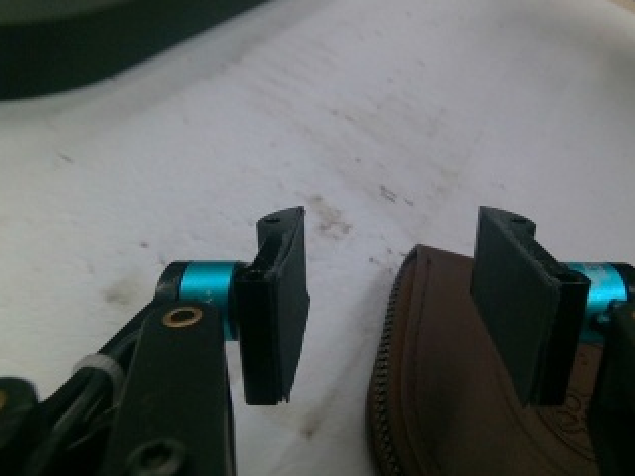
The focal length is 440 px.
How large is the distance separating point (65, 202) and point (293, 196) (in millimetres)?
78

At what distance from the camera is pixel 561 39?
1.027ft

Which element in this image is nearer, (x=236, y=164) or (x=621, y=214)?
(x=236, y=164)

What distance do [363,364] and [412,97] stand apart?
0.491ft

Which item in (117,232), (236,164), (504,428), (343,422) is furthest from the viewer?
(236,164)

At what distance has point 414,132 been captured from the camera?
0.696 ft

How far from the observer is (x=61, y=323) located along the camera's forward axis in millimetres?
130

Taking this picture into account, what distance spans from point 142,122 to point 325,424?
0.443 feet

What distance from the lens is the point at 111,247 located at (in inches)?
5.77

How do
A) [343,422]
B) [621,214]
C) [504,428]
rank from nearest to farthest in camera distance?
[504,428]
[343,422]
[621,214]

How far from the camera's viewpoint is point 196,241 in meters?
0.15

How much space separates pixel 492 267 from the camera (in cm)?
9.5

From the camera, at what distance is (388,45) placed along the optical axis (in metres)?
0.25

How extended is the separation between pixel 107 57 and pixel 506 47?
0.24m

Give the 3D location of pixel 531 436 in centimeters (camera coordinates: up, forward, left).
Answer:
(-4.3, 9.1, -4.6)

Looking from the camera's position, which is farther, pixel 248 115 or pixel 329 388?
pixel 248 115

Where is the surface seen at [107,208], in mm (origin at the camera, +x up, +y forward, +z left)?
(10, 155, 71)

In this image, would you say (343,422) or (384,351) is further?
(343,422)

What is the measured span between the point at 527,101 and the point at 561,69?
0.06 metres

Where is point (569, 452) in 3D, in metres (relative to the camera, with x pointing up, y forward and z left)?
(-0.047, 0.090, -0.055)

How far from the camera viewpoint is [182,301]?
78mm

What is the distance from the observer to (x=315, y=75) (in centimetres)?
22.2

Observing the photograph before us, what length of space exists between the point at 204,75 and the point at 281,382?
0.539ft
